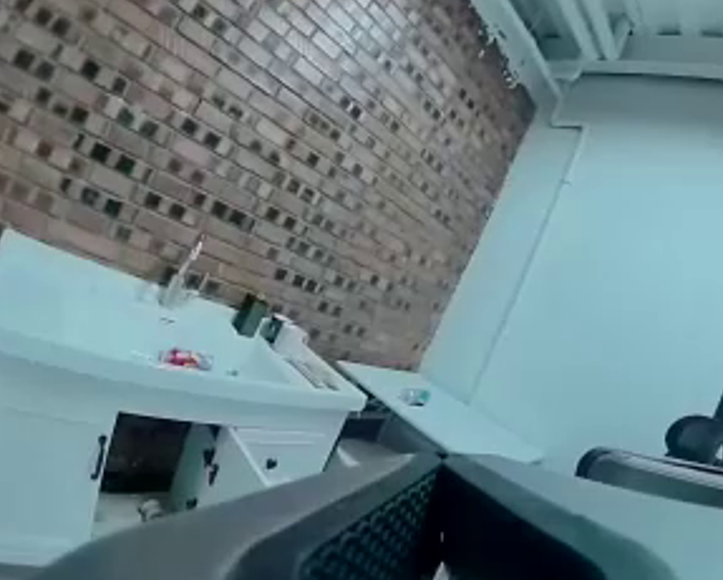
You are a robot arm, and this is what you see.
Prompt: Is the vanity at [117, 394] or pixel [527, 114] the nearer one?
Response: Between pixel [527, 114] and the vanity at [117, 394], the nearer to the camera turns out to be the vanity at [117, 394].

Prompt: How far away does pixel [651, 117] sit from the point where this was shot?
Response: The range from the camera to pixel [651, 117] is 1.48 m.

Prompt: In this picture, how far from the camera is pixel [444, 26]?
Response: In camera coordinates, pixel [444, 26] has a depth of 1.44 m.

